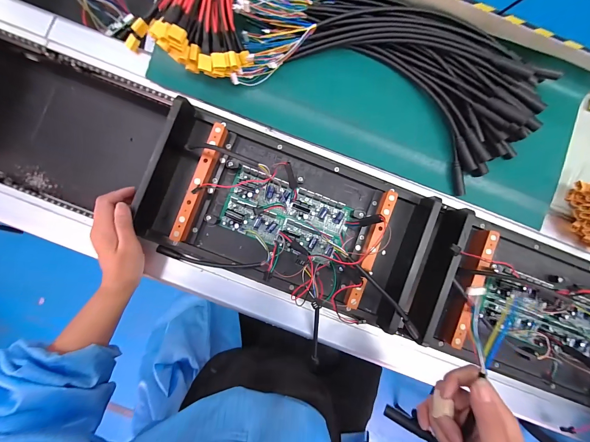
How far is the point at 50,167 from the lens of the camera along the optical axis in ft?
1.490

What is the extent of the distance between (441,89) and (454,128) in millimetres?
56

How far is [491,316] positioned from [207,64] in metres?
0.514

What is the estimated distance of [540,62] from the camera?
352 millimetres

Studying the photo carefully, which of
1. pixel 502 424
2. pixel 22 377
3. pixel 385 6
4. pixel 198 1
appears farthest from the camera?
pixel 385 6

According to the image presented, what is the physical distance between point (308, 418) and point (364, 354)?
164 mm

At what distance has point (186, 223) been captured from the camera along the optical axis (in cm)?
33.6

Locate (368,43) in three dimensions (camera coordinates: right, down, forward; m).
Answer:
(0.102, -0.244, 0.350)

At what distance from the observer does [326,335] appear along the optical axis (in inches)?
15.60

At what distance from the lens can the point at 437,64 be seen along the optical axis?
0.339m

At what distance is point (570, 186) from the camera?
1.170 feet

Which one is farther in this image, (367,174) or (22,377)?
(367,174)

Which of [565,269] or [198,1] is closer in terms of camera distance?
[198,1]

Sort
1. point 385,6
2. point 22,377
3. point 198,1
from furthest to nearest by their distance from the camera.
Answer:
point 385,6, point 198,1, point 22,377

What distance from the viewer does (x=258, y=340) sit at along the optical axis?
0.575 meters

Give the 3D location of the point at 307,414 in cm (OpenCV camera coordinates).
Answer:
(1.3, 19.9, 26.1)

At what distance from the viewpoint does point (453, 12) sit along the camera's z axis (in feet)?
1.087

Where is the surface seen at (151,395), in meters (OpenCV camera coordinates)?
(-0.221, 0.270, 0.393)

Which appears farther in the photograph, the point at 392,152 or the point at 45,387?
the point at 392,152

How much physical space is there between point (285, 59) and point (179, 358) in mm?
490

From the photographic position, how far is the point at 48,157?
450mm

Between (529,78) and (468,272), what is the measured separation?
25.1 centimetres

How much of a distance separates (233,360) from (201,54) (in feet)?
1.576
